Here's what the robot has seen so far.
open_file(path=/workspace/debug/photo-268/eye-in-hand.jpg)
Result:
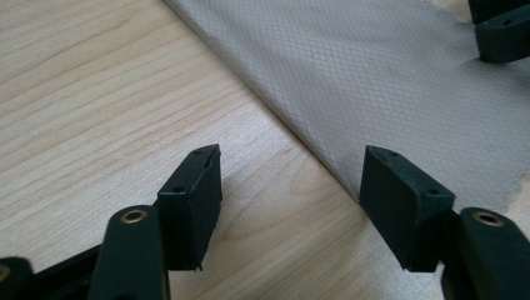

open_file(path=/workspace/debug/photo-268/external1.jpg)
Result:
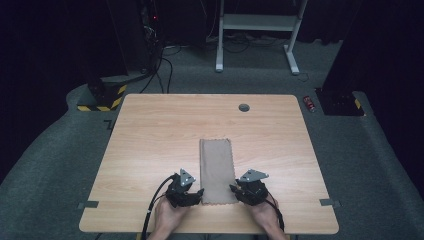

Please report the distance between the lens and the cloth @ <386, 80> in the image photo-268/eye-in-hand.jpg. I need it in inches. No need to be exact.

About 5 inches.

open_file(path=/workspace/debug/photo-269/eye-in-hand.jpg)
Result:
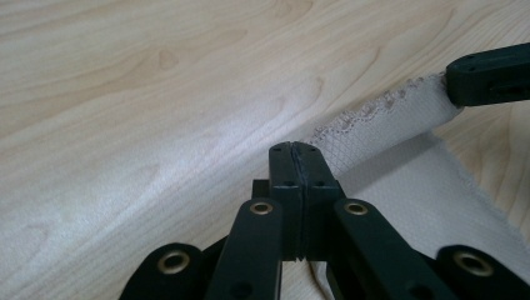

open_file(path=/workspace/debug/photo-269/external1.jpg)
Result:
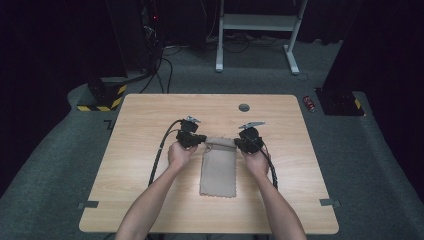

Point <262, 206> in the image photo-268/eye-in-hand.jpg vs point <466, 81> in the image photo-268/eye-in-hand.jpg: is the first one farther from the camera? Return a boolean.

false

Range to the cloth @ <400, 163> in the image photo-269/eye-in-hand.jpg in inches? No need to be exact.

That's 6 inches.

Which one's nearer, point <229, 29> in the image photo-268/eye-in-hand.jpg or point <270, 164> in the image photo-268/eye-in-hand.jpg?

Point <270, 164> in the image photo-268/eye-in-hand.jpg is closer.

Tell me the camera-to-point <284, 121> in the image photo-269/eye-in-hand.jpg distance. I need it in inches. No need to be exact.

It's about 6 inches away.

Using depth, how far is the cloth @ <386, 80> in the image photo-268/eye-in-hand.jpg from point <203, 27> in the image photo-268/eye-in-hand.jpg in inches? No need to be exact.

approx 4 inches

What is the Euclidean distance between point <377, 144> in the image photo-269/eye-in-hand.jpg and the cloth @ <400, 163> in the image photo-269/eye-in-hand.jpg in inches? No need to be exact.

Around 2 inches.

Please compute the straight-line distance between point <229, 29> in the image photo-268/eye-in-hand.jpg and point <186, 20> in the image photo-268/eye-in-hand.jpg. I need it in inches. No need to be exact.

Roughly 1 inch.

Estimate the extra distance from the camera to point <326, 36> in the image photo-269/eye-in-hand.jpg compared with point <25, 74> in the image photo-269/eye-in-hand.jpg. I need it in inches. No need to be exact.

2 inches farther.

